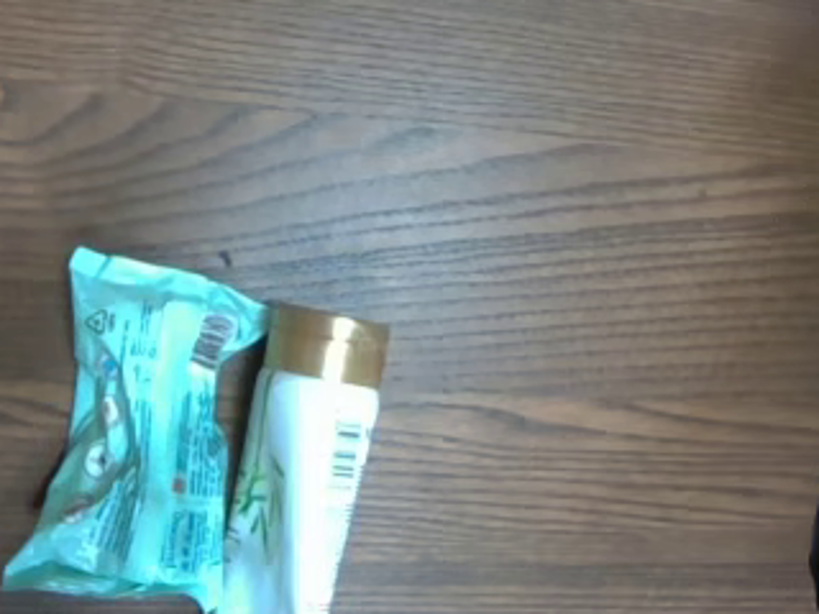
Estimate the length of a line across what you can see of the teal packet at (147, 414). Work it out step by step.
True span: about 12.3 cm
Endpoints: (109, 596), (177, 273)
Apparent span = sqrt((177 - 109)^2 + (596 - 273)^2) = 330 px
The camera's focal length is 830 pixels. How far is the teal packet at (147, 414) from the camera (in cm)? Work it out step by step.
Depth = focal length * true span / apparent span = 830 * 12.3 / 330 = 30.9 cm
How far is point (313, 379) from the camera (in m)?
0.311
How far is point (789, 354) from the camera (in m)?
0.404
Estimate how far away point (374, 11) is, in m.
0.381
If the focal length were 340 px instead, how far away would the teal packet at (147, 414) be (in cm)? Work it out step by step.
Depth = focal length * true span / apparent span = 340 * 12.3 / 330 = 12.7 cm
